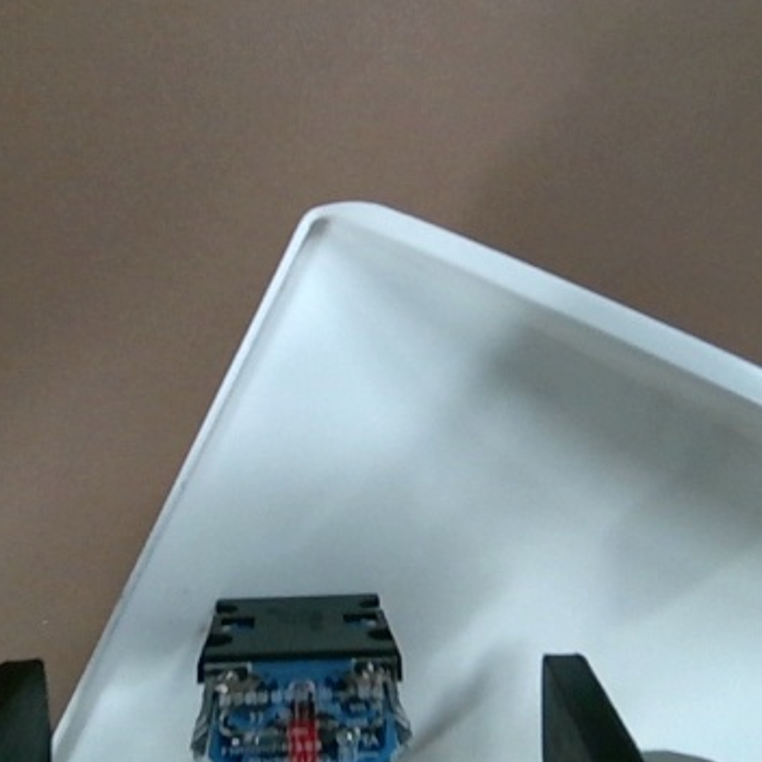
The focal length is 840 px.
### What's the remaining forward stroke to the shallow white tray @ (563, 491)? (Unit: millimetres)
45 mm

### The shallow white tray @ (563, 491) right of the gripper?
yes

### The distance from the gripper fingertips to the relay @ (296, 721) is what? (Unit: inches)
0.5 in

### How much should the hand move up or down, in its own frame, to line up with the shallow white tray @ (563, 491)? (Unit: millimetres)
up: 24 mm

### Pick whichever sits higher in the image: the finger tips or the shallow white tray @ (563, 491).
the shallow white tray @ (563, 491)

